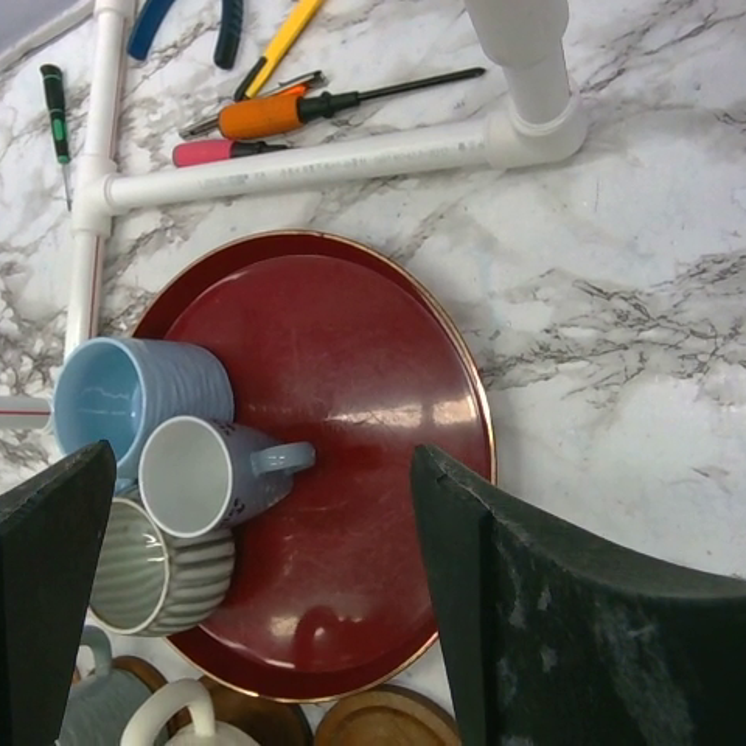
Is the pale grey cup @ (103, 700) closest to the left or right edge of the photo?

left

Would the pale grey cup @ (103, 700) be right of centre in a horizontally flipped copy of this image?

yes

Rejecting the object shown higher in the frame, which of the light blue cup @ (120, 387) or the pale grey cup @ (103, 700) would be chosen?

the pale grey cup

